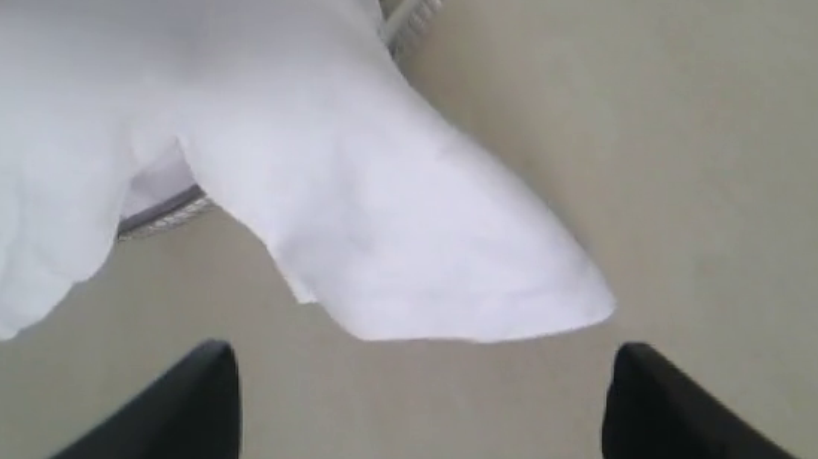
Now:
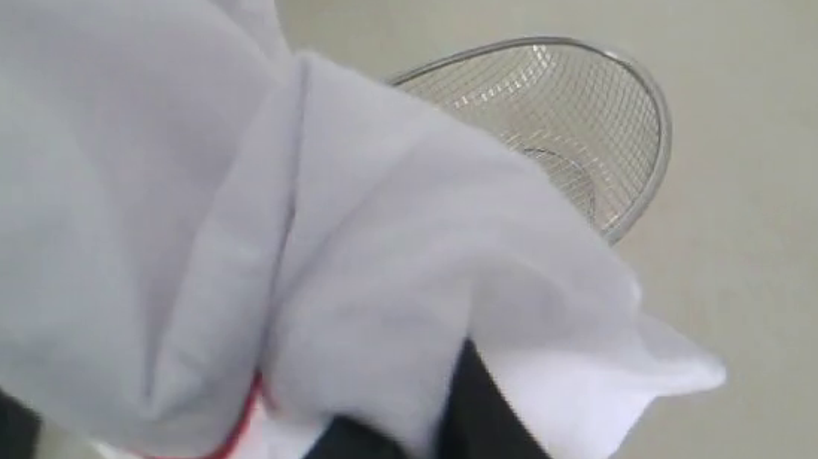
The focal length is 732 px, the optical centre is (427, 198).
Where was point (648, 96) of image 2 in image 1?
out of view
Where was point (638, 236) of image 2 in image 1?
[470, 16]
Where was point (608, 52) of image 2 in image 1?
out of view
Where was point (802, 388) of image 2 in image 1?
[639, 147]
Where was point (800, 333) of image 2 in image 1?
[638, 88]
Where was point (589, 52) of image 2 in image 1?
out of view
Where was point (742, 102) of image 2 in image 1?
out of view
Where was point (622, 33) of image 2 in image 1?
out of view
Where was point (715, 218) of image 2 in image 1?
out of view
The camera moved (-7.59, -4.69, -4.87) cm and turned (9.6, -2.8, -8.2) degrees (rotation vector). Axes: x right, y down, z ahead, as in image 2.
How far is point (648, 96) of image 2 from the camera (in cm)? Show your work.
Same point in image 1: out of view, so can't triangulate
Depth ≈ 41.8 cm
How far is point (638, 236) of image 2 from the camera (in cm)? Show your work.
Same point in image 1: (470, 16)
Lens distortion: small
Without the rotation = (470, 16) rotated by (-9.6, 2.8, 8.2) degrees = (521, 151)
Disparity in x = 521 − 638 = -117 px
Pixels from centre = 521 − 427 = 94 px
Depth = (focal length × move right − pixels from centre × move ahead) ÷ disparity = (732 × (-7.59) − 94 × (-4.87)) ÷ (-117) = (-5555.88 − (-457.78)) ÷ (-117) = -5098.1 ÷ (-117) = 43.6 cm
